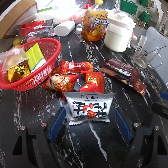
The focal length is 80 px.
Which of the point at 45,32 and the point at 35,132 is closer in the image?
the point at 35,132

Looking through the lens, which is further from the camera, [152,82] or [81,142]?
[152,82]

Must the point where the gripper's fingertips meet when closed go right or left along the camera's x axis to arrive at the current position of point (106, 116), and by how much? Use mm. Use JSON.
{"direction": "right", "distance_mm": 29}

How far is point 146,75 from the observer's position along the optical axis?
0.711 ft

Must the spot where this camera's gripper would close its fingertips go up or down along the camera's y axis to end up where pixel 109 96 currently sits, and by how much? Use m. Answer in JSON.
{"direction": "up", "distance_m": 0.021}

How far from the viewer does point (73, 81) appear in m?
0.137

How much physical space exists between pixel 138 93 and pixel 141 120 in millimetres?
69

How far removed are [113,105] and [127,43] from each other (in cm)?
24.1

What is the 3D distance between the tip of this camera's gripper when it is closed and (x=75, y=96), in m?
0.034

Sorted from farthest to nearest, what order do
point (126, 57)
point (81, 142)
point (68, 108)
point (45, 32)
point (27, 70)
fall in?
point (45, 32), point (126, 57), point (27, 70), point (68, 108), point (81, 142)

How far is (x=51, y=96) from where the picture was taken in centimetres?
14.7

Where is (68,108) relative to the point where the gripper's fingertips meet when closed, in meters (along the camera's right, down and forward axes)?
(-0.035, 0.003, 0.009)

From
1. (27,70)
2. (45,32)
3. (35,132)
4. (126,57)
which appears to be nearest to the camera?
(35,132)

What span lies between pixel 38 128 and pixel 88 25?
336 mm

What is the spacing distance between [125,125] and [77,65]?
159 mm

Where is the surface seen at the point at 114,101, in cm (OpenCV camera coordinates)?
(6.4, 3.5, 15.2)

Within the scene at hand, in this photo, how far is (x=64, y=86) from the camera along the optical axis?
0.129 metres

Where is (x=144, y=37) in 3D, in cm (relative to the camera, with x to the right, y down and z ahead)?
(20.6, -16.9, 17.9)

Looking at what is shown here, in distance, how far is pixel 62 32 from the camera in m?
0.317

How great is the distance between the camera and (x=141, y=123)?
12.2 cm

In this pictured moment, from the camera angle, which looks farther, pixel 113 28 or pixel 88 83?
pixel 113 28

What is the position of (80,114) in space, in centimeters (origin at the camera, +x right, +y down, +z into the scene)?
(-0.6, 4.4, 10.7)

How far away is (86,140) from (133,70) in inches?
7.08

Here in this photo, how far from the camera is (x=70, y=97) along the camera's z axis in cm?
11.5

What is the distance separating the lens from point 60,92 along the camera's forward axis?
0.507ft

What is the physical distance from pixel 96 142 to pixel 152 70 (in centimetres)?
35.3

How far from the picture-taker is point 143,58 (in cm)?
20.6
